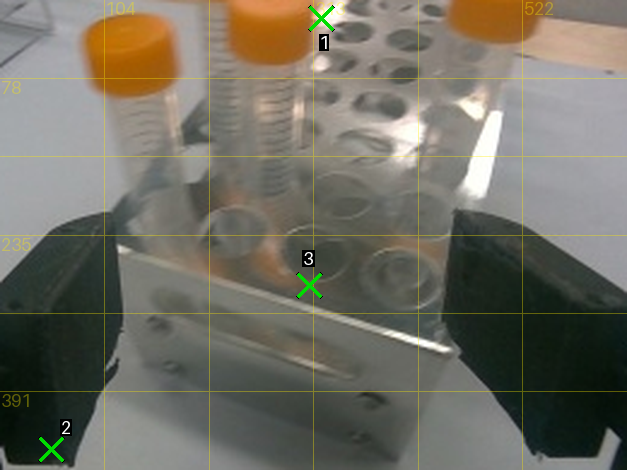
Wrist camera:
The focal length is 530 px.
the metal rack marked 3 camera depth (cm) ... 13.5
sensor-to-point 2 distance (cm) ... 6.8
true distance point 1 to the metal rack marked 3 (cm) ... 14.3
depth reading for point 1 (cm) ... 23.1
